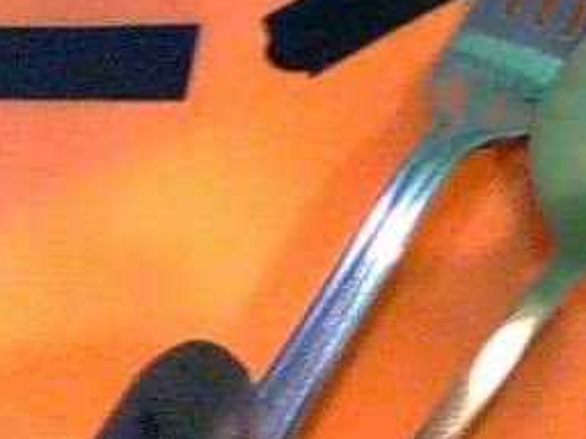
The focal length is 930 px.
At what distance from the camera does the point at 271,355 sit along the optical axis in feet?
0.447

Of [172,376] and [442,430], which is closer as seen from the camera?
[172,376]

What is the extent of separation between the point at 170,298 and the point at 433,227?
0.141 feet

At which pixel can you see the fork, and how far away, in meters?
(442, 147), 0.144 meters

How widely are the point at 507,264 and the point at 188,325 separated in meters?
0.050

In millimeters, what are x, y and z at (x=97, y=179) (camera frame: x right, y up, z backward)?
(-33, 7, -166)

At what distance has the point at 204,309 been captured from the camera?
0.146 meters

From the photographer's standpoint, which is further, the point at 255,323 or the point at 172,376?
the point at 255,323

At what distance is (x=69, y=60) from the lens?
7.19 inches

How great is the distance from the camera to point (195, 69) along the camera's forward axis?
0.173m

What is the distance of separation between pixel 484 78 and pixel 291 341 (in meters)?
0.053

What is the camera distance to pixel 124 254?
0.156 meters

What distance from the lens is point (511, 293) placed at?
0.132 meters

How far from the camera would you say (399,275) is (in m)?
0.139

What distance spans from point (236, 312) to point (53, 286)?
34 millimetres

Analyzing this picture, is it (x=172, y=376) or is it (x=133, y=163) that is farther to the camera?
(x=133, y=163)

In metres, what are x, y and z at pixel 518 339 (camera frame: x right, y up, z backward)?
(0.031, -0.016, -0.124)

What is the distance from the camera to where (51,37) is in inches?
7.36
